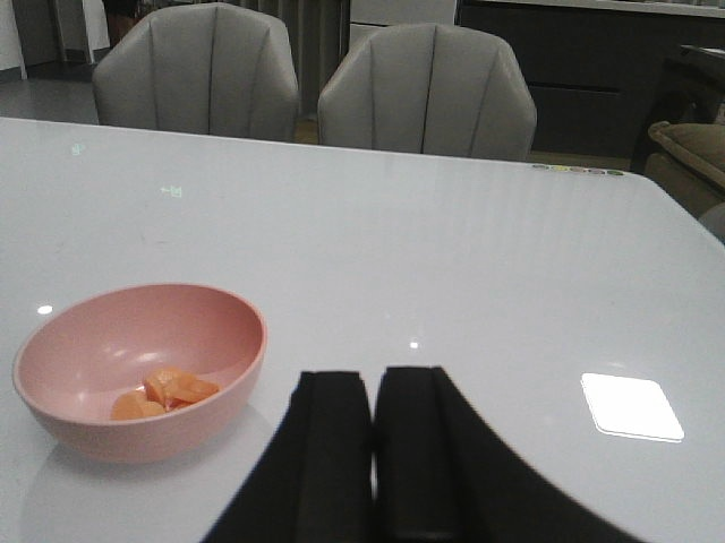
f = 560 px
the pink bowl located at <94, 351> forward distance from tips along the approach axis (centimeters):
20.5
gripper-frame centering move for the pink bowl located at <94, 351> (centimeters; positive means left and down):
16.8, 10.4
